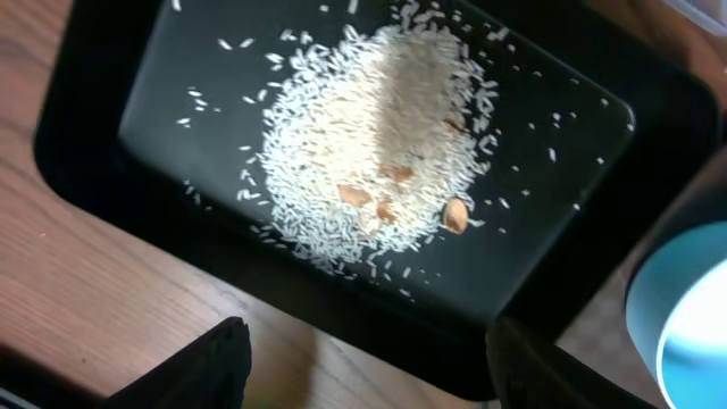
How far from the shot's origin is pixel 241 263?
0.654ft

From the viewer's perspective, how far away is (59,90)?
0.535 feet

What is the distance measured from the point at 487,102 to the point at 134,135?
0.639ft

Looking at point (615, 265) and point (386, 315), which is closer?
point (615, 265)

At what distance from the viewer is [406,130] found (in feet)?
0.634

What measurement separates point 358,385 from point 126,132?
213 millimetres

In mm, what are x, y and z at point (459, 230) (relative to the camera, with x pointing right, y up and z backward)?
(53, -14, -212)

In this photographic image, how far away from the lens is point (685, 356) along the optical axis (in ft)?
0.740

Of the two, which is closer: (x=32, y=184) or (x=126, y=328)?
(x=32, y=184)

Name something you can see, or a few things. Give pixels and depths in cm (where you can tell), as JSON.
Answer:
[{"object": "black tray", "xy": [80, 148], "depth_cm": 18.8}, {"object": "bowl", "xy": [687, 307]}]

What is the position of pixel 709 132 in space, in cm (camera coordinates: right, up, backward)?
(14.8, 3.2, -15.8)

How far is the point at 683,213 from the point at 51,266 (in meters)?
0.383

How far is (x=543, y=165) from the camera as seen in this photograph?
0.661 ft

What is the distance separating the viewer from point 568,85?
19.0 cm

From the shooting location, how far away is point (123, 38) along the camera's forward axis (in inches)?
7.05

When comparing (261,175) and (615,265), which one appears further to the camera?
(261,175)

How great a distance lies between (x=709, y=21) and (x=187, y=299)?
12.86 inches

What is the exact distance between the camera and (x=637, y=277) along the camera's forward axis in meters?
0.212
